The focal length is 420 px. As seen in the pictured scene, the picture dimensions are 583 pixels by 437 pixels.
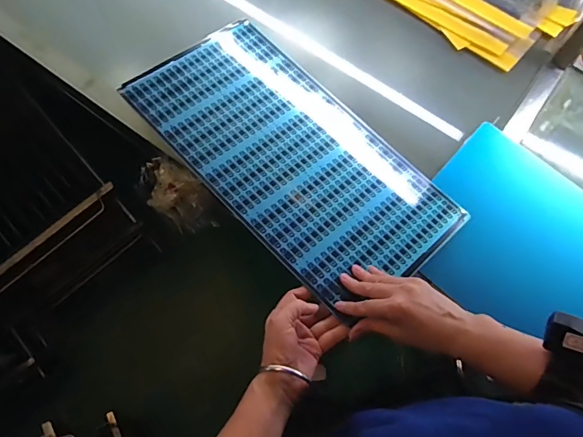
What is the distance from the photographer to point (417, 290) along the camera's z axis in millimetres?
445

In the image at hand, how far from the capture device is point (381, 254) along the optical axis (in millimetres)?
549

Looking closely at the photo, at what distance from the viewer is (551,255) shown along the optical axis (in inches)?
27.14

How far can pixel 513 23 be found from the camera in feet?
2.303

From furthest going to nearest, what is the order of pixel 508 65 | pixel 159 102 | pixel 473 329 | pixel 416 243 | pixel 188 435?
pixel 188 435 → pixel 508 65 → pixel 159 102 → pixel 416 243 → pixel 473 329

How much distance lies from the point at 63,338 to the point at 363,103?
3.388 feet

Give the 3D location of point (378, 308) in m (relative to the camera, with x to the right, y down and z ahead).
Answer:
(0.092, 0.096, 0.444)

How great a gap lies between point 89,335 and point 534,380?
1.184 m

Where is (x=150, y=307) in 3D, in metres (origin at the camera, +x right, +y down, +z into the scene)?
(-0.454, 0.286, 1.331)

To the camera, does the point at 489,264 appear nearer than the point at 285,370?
No

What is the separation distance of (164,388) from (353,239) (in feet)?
3.406

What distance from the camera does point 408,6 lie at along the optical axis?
73.5cm

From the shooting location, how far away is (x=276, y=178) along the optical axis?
0.592 m

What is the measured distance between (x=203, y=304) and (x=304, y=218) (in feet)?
3.085

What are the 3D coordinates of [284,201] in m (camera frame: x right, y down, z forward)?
(-0.009, -0.023, 0.575)

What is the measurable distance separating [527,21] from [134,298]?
1214 mm

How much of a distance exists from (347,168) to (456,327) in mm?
282

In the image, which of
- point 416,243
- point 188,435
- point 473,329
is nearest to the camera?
point 473,329

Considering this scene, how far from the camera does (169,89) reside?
0.647 metres

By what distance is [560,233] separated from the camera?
673 mm

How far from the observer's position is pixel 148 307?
1.329 metres

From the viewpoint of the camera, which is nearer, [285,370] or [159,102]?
[285,370]

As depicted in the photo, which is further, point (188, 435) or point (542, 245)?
point (188, 435)
